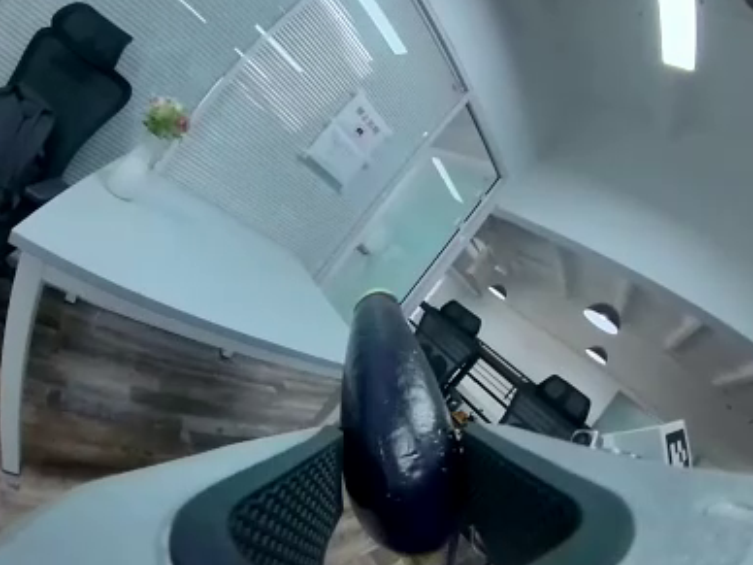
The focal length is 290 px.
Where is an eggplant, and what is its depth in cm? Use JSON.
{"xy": [400, 412], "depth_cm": 9.8}
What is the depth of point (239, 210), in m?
1.338
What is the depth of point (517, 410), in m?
1.654
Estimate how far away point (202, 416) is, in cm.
111.0
